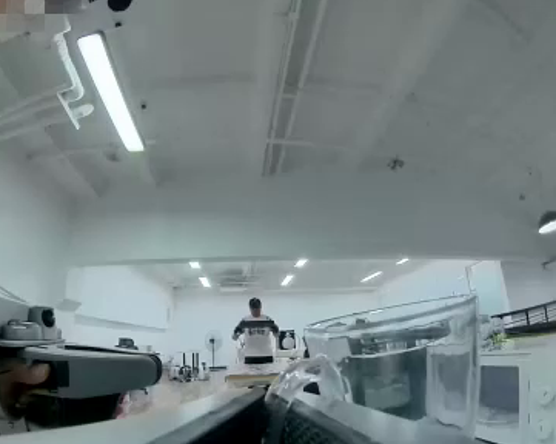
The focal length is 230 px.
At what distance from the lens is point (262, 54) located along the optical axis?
194.9 cm

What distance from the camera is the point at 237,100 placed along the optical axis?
2364 mm

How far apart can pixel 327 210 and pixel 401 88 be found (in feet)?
5.768

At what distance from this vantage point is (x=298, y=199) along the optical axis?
10.661ft

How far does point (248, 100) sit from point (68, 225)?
2.861 meters

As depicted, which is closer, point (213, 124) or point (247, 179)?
point (213, 124)

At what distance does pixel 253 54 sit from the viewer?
6.401ft

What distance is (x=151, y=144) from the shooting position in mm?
2628

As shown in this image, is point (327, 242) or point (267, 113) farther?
point (327, 242)

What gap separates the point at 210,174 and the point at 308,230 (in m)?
1.564

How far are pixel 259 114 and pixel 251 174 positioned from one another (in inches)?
37.64

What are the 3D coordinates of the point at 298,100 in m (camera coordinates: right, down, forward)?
(0.205, -1.270, 2.378)

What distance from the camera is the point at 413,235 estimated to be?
10.847ft

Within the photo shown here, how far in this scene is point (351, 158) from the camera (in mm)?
3245

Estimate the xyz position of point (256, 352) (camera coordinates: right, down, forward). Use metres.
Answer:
(-0.286, 1.677, 2.693)

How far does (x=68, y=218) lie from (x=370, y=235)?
4276mm

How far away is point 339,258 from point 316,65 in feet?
7.476

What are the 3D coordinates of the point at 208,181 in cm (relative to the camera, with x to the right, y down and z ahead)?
(-95.0, -58.0, 319.0)

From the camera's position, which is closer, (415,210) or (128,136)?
(128,136)

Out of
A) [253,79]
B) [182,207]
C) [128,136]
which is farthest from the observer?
[182,207]

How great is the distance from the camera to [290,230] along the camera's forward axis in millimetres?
3091

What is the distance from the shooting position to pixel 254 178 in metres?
3.293

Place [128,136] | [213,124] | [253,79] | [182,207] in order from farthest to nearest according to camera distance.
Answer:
1. [182,207]
2. [213,124]
3. [253,79]
4. [128,136]
